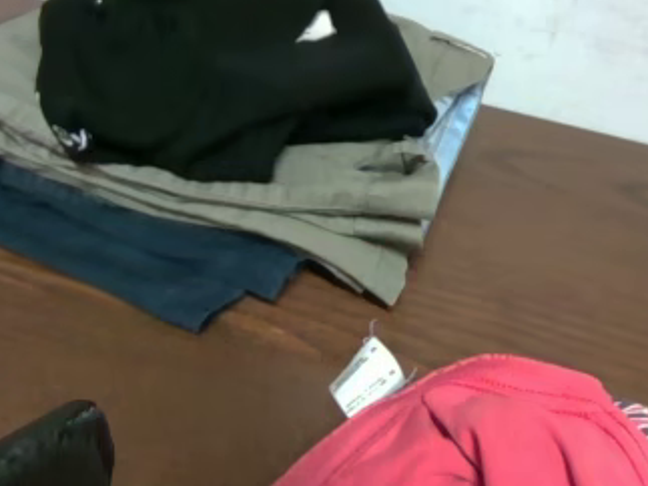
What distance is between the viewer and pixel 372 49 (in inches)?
15.13

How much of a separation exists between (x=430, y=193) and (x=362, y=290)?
61mm

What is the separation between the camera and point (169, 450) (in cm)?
27.6

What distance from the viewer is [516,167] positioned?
1.655 feet

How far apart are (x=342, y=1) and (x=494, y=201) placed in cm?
17.4

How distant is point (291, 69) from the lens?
0.35 metres

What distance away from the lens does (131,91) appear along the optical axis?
33.9 cm

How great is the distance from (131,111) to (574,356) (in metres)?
0.26

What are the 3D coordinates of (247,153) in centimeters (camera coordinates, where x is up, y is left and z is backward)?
(4.6, 3.8, -34.0)

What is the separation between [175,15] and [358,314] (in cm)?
19.3

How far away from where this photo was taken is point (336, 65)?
362mm

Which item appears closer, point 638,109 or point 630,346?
point 630,346

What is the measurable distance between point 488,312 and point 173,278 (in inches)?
6.70

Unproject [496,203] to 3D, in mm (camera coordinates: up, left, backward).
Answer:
(28, -124, -456)

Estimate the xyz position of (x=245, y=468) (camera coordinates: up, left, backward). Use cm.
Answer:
(-9.0, 3.0, -27.3)

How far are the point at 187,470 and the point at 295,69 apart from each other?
0.20m

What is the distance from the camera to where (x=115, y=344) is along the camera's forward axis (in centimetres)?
31.6

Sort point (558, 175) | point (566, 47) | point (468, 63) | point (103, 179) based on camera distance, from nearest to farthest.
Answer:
1. point (103, 179)
2. point (468, 63)
3. point (558, 175)
4. point (566, 47)

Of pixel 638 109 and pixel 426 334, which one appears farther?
pixel 638 109

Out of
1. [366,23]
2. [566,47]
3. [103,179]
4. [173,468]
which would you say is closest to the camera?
[173,468]

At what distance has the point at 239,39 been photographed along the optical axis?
0.38 m

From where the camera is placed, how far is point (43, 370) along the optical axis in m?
0.30

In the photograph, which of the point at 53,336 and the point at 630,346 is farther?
the point at 630,346
